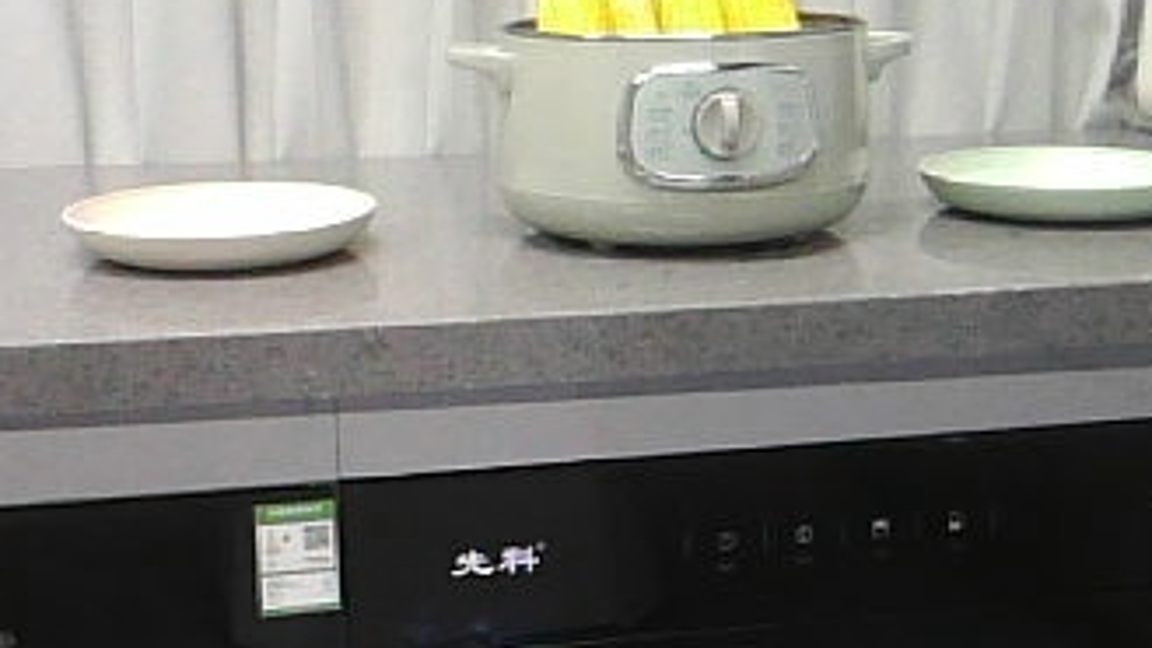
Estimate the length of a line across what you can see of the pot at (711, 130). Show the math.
True span ≈ 22.6 cm
Endpoints: (500, 136), (864, 127)
Apparent span = √((864 − 500)² + (136 − 127)²) = 364 px
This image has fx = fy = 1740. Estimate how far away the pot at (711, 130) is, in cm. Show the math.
Depth = focal length × true span / apparent span = 1740 × 22.6 / 364 = 108.0 cm
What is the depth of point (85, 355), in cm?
89.0
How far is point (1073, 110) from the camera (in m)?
1.63
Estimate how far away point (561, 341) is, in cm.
93.4
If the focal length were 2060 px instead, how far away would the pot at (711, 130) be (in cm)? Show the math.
Depth = focal length × true span / apparent span = 2060 × 22.6 / 364 = 127.9 cm
